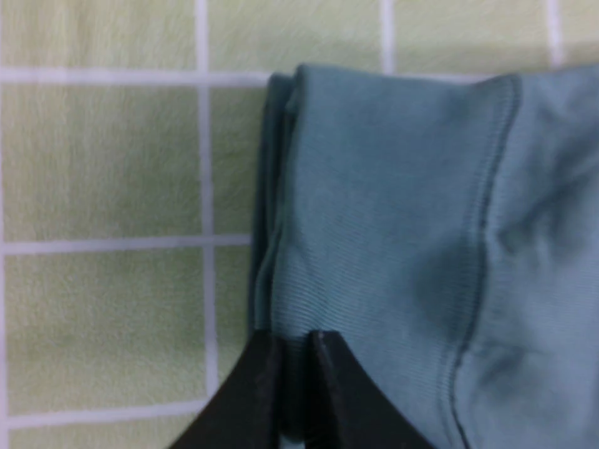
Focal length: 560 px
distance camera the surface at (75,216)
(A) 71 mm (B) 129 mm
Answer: (B) 129 mm
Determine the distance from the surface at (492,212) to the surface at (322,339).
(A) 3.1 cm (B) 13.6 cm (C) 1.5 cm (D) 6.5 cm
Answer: (D) 6.5 cm
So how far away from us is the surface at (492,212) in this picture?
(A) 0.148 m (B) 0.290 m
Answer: (A) 0.148 m
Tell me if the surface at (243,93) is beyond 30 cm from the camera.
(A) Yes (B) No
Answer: (B) No
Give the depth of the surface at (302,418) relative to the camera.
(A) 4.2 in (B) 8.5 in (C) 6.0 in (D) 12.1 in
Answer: (A) 4.2 in
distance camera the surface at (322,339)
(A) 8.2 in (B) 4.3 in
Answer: (B) 4.3 in
